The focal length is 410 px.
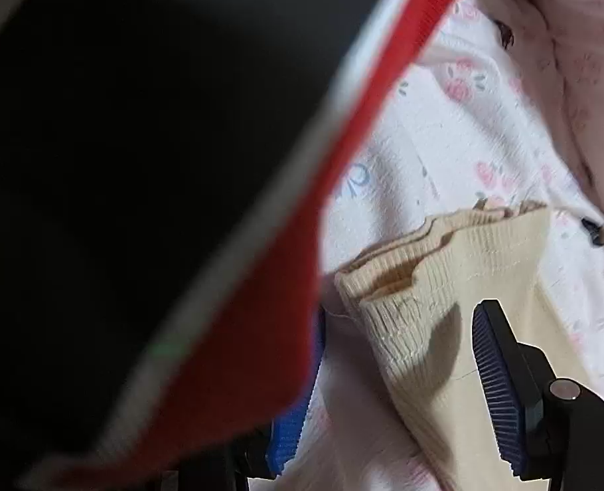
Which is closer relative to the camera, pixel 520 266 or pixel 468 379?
pixel 468 379

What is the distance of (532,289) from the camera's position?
0.151 metres

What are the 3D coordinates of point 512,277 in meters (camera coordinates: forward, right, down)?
(0.140, 0.079, 0.014)

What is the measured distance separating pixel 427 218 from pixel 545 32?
0.831 ft

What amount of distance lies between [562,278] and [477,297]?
11.1 cm

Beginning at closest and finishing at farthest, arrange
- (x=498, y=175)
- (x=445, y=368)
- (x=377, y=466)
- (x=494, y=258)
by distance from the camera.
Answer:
1. (x=377, y=466)
2. (x=445, y=368)
3. (x=494, y=258)
4. (x=498, y=175)

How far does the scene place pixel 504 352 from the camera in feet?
0.280

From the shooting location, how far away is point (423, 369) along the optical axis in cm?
11.0

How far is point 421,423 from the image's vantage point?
0.105 m

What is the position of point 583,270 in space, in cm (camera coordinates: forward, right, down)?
(21.5, 17.8, 2.0)

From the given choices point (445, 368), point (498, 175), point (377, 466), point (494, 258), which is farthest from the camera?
point (498, 175)

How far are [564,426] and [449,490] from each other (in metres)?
0.058

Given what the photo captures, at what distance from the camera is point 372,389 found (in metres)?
0.103

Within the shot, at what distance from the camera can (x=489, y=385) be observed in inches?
3.49

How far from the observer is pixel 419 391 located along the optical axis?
0.353 ft

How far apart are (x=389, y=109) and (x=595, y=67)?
206 mm

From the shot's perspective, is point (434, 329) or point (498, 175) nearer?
point (434, 329)

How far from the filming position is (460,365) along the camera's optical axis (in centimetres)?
11.8

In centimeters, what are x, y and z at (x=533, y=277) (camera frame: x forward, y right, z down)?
(14.9, 9.5, 1.5)

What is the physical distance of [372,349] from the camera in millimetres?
105

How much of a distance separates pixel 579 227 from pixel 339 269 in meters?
0.204

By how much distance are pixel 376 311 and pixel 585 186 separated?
9.14 inches

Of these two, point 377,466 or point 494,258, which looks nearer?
point 377,466
